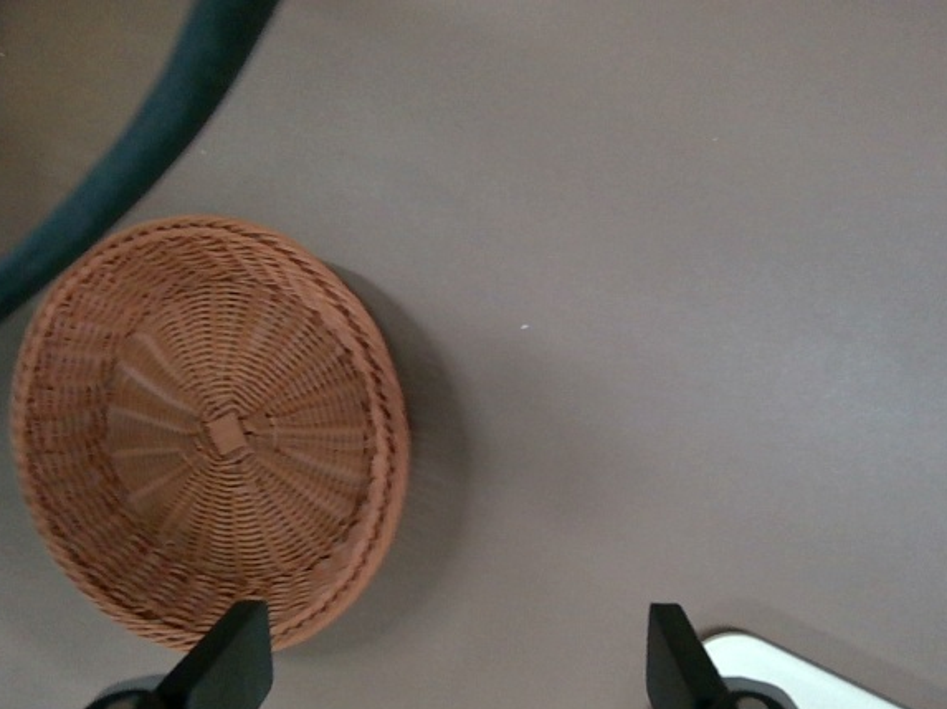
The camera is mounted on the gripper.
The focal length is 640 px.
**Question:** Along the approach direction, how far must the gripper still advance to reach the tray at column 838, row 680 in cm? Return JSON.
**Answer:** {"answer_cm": 21.8}

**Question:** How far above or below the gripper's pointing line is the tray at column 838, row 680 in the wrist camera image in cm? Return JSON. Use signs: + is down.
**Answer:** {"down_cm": 16.2}

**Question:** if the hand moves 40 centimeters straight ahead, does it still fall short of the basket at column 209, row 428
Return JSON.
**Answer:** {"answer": false}

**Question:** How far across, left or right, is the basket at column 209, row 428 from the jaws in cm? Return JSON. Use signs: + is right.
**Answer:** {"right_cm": -20.4}

